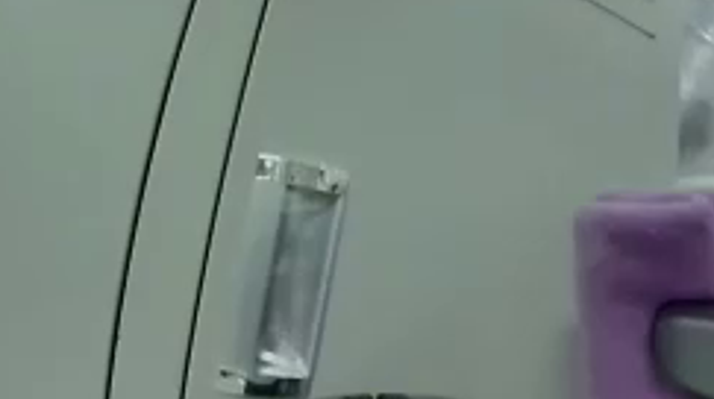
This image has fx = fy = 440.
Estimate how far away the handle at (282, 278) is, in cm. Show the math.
Physical size ≈ 3.8 cm
Edges: (242, 271), (326, 287)
Size in the image = √((326 − 242)² + (287 − 271)²) = 86 px
Depth = focal length × physical size / size in the image = 440 × 3.8 / 86 = 19.4 cm
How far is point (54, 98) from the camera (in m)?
0.163
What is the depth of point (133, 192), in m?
0.172
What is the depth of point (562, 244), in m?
0.240
